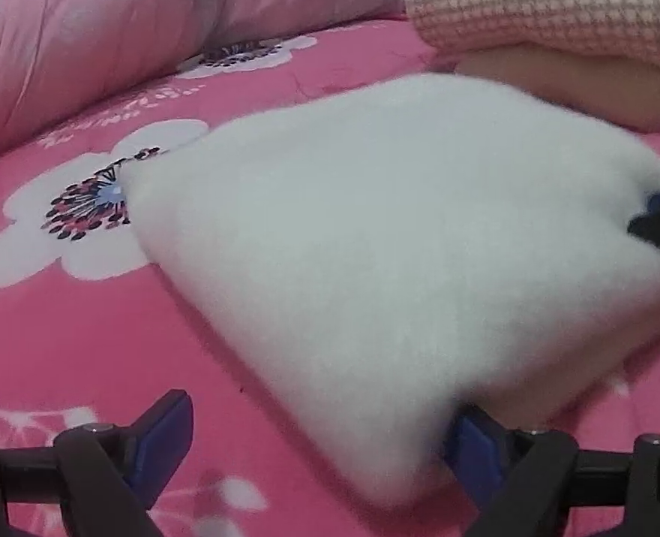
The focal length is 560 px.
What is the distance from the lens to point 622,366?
0.19 m

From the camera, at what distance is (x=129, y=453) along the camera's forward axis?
3.96 inches

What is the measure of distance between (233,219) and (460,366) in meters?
0.11

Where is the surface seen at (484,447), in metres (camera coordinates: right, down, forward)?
(0.033, 0.038, 0.112)

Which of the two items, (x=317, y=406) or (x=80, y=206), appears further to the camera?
(x=80, y=206)

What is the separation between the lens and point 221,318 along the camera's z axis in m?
0.20

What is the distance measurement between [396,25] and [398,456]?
805 mm

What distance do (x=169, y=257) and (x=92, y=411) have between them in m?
0.08

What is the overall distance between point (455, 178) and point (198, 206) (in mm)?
108

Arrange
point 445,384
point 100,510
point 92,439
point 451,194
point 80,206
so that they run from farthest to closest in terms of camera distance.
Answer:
point 80,206, point 451,194, point 445,384, point 92,439, point 100,510

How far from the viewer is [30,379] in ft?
0.79

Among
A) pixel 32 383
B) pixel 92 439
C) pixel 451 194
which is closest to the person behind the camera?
pixel 92 439

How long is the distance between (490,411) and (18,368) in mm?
226

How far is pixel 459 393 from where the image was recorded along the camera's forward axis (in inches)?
5.47

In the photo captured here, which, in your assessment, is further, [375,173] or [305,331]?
[375,173]

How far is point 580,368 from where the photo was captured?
0.561ft

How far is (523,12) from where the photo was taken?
0.41m

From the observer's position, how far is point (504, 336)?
0.15 metres

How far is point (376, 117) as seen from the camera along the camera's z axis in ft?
0.96

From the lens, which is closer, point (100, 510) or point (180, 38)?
point (100, 510)

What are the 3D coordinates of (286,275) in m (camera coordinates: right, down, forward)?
(-0.014, 0.002, 0.183)

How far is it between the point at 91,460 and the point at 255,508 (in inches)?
3.75

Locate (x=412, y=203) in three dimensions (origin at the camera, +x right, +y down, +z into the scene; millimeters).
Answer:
(29, -23, 194)
